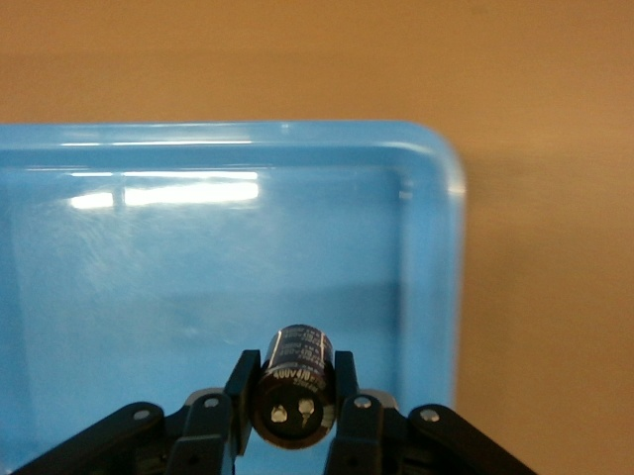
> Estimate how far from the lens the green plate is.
I can't answer that: there isn't a green plate in the photo.
> which is deeper the spot at <190, 401> or the spot at <102, 280>
the spot at <102, 280>
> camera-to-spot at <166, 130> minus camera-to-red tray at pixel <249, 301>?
I can't tell, because I don't see any red tray.
> For this photo, is the capacitor or the spot at <450, 452> closer to the camera?
the spot at <450, 452>
> For my depth test, please say which of the spot at <597, 447> and the spot at <406, 63> is the farther object.
the spot at <597, 447>
